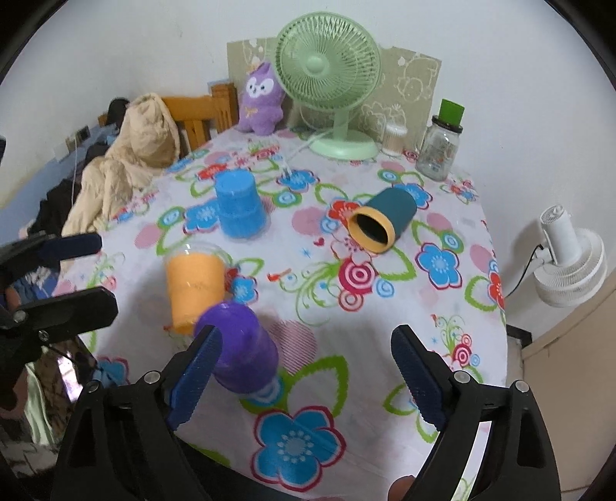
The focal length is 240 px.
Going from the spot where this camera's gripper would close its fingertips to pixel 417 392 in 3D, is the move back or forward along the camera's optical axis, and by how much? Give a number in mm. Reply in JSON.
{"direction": "back", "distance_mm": 54}

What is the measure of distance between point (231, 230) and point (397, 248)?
9.20 inches

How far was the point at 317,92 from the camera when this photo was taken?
0.360 metres

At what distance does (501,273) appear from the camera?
0.685m

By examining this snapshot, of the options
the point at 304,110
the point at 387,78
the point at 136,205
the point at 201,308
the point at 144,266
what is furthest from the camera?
the point at 304,110

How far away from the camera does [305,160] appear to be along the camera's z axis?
0.474 metres

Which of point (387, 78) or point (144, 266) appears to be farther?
point (387, 78)

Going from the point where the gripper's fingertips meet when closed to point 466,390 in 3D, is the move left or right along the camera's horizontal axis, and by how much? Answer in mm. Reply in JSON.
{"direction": "right", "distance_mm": 54}

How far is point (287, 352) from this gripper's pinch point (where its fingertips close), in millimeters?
115

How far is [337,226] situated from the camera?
0.344 m

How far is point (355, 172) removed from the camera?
1.470ft

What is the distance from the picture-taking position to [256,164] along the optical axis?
0.461 meters

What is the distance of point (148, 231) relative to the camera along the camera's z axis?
33.7 centimetres

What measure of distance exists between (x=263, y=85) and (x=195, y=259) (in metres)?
0.527

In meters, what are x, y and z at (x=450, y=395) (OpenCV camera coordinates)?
(0.048, 0.044, 0.060)

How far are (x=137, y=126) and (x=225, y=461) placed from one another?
87.8 centimetres

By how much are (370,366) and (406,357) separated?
0.147m

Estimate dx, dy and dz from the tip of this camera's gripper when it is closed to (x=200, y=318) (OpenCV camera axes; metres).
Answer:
(-0.081, 0.005, 0.035)

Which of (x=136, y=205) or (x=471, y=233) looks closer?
(x=471, y=233)

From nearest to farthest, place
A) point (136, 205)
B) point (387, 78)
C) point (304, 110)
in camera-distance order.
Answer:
point (136, 205) → point (387, 78) → point (304, 110)

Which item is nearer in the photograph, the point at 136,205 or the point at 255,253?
the point at 255,253

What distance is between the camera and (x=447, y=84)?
37.2 cm

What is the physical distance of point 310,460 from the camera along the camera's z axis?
0.526ft

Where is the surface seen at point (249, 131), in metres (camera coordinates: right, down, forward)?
(-0.161, -0.372, 0.583)

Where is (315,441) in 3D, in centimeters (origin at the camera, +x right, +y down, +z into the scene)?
(0.9, 16.2, 17.3)

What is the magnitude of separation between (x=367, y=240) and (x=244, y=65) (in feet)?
2.105

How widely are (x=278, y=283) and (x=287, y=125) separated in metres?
0.550
